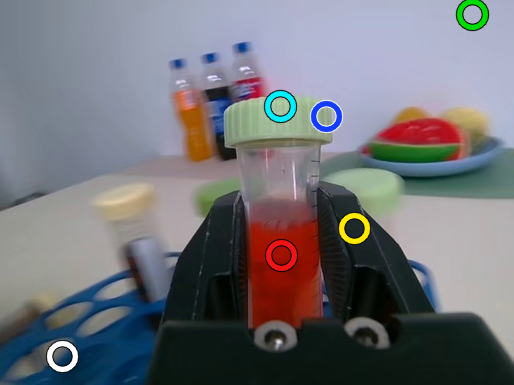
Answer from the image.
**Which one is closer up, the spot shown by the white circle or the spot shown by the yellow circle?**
spot shown by the yellow circle

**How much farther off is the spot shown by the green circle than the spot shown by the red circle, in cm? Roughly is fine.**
38

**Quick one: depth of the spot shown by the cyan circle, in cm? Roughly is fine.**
8

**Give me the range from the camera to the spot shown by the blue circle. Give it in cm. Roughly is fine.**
8

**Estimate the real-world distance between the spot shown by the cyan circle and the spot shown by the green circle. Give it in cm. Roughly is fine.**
56

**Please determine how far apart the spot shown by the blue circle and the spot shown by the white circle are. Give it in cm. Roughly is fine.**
18

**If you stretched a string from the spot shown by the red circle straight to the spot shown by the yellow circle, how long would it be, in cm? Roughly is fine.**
3

